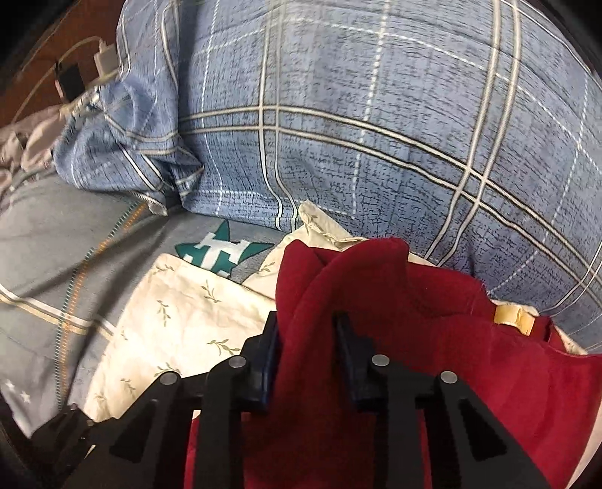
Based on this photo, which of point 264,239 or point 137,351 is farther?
point 264,239

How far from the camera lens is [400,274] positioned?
13.5 cm

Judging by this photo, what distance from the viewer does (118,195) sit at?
0.611 ft

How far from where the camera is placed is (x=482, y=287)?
0.148 metres

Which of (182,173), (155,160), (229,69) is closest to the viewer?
(229,69)

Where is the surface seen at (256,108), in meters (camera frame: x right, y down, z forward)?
(-0.036, -0.110, 0.143)

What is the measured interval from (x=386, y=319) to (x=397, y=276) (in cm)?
2.7

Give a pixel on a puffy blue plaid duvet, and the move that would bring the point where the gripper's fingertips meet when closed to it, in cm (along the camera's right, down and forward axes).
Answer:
[376, 132], offset (4.3, -11.3, -0.6)

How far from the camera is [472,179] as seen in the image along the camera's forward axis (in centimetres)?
10.9

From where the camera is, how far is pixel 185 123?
0.179 metres

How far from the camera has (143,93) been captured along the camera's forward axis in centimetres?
15.9

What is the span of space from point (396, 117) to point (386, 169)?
3.5 centimetres

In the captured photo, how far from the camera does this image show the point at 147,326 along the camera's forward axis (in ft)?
0.513

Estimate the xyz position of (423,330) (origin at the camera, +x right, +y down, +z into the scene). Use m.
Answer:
(0.074, 0.046, 0.127)

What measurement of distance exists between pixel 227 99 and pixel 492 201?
21.0cm

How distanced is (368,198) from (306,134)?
0.060 meters

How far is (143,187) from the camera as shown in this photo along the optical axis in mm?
187

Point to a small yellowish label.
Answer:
[514,318]

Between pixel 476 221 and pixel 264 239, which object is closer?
pixel 476 221
